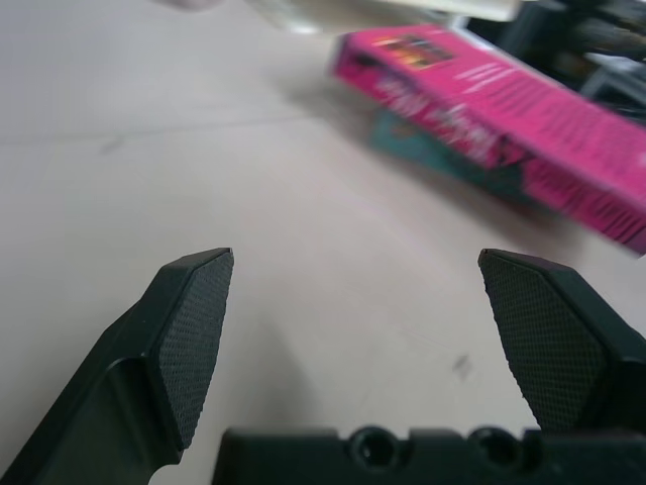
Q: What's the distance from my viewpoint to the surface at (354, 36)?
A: The camera is separated from the surface at (354, 36) by 30.1 centimeters.
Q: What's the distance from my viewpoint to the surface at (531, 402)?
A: The camera is separated from the surface at (531, 402) by 7.9 centimeters.
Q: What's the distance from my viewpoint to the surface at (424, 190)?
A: The camera is separated from the surface at (424, 190) by 29.2 centimeters.
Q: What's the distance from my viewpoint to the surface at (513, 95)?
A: The camera is separated from the surface at (513, 95) by 32.0 centimeters.
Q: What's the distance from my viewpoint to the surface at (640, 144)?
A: The camera is separated from the surface at (640, 144) by 31.9 centimeters.
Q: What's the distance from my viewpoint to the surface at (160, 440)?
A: The camera is separated from the surface at (160, 440) by 6.7 centimeters.
